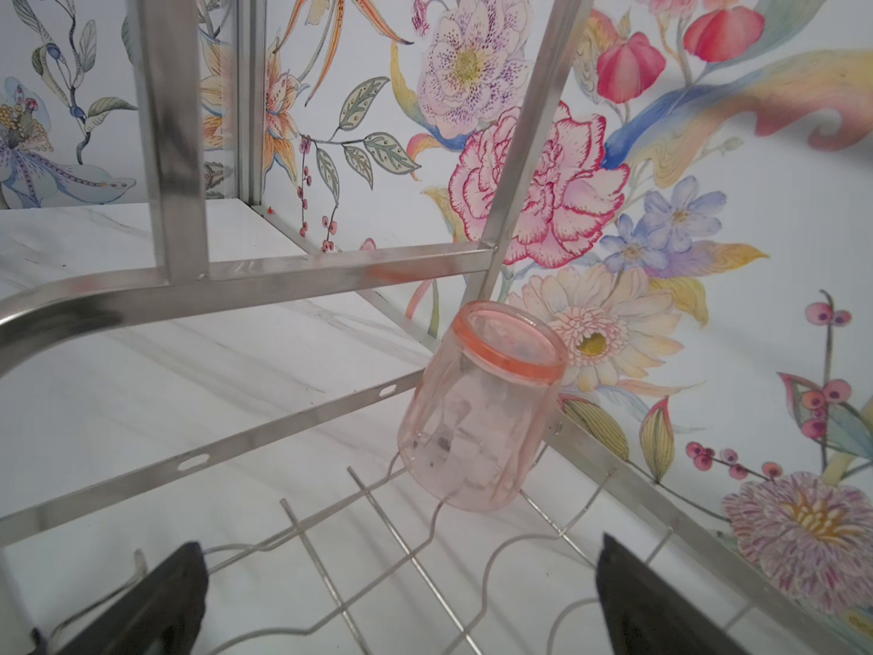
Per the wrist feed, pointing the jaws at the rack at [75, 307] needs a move up.
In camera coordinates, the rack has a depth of 4.3 in.
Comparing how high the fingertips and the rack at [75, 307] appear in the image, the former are lower.
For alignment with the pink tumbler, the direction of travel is right.
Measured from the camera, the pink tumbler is 7.1 in away.
